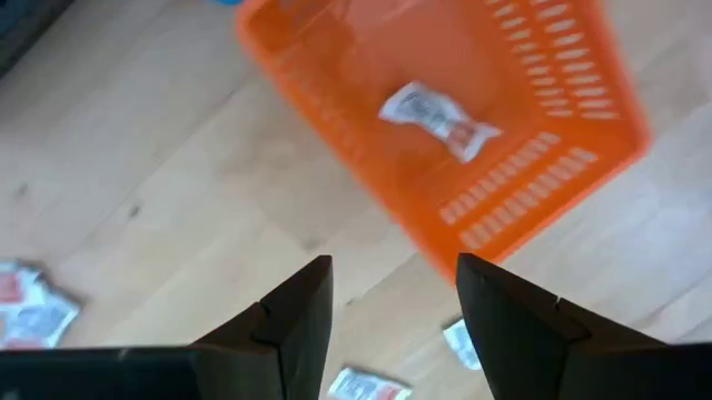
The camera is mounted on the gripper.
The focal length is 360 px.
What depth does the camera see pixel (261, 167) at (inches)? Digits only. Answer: 7.6
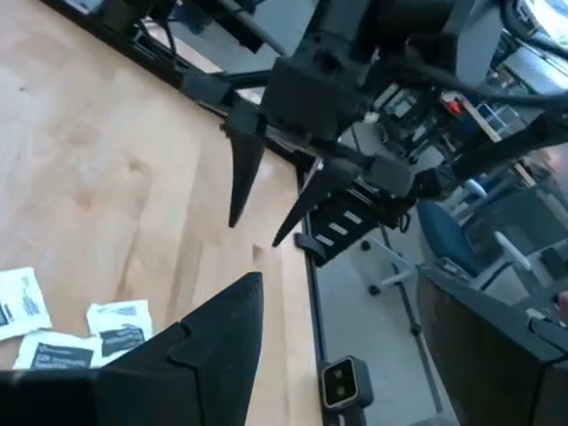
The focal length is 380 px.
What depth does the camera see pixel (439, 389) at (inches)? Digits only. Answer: 83.3
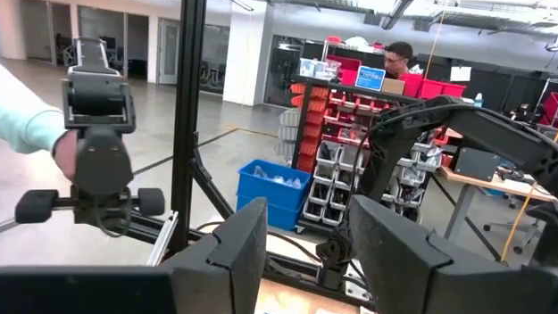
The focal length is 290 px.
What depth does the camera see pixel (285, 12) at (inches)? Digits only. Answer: 216.6
